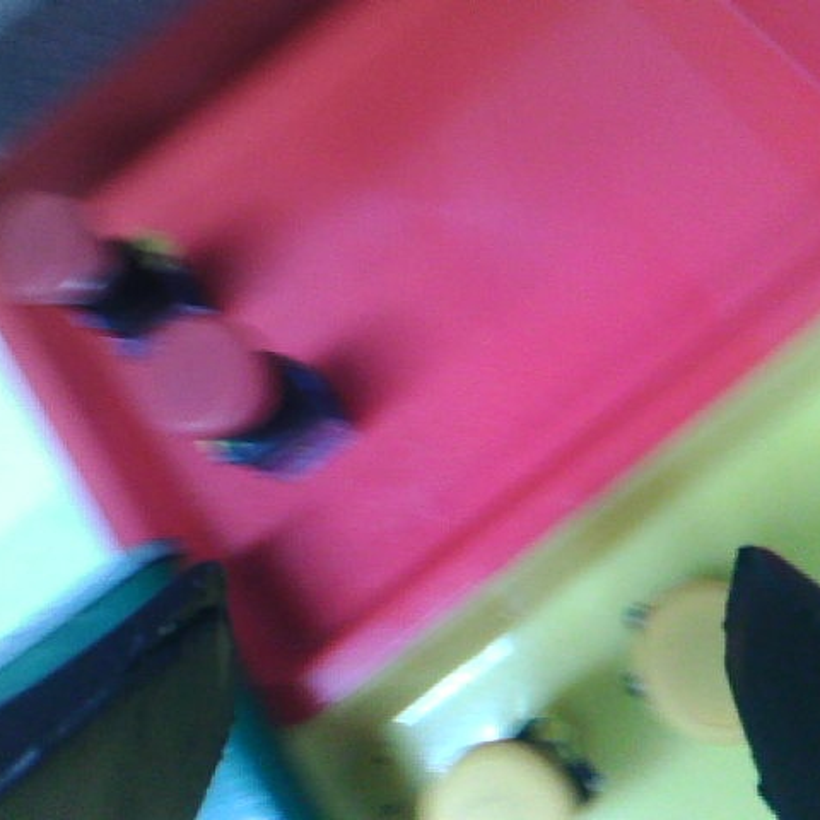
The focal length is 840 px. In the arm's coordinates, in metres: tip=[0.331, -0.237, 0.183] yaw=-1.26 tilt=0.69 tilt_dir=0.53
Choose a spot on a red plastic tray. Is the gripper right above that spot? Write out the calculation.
Red plastic tray: at (535, 222)
Going straight down, the gripper lands at: (588, 643)
Error right in the picture ~ -0.010 m
Error up in the picture ~ 0.152 m
Picture right, in the arm's axes = (cos(yaw), sin(yaw)) = (cos(-1.26), sin(-1.26)) = (0.306, -0.952)
Picture up, in the arm's axes = (-sin(yaw), cos(yaw)) = (0.952, 0.306)
Move = error right * picture right + error up * picture up = -0.010 * (0.306, -0.952) + 0.152 * (0.952, 0.306) = (0.142, 0.056) m
Target = tip + move = (0.331, -0.237) + (0.142, 0.056) = (0.473, -0.181) m
Length of the move = sqrt(0.142**2 + 0.056**2) = 0.153 m
Lined up (within 0.02 m)? 0.153 >= 0.02, so no
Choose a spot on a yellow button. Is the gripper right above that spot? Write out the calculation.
Yellow button: at (504, 781)
Going straight down, the gripper lands at: (588, 643)
Error right in the picture ~ -0.017 m
Error up in the picture ~ -0.033 m
Picture right, in the arm's axes = (cos(yaw), sin(yaw)) = (cos(-1.26), sin(-1.26)) = (0.306, -0.952)
Picture up, in the arm's axes = (-sin(yaw), cos(yaw)) = (0.952, 0.306)
Move = error right * picture right + error up * picture up = -0.017 * (0.306, -0.952) + (-0.033) * (0.952, 0.306) = (-0.037, 0.006) m
Target = tip + move = (0.331, -0.237) + (-0.037, 0.006) = (0.294, -0.231) m
Length of the move = sqrt((-0.037)**2 + 0.006**2) = 0.037 m
Lined up (within 0.02 m)? 0.037 >= 0.02, so no
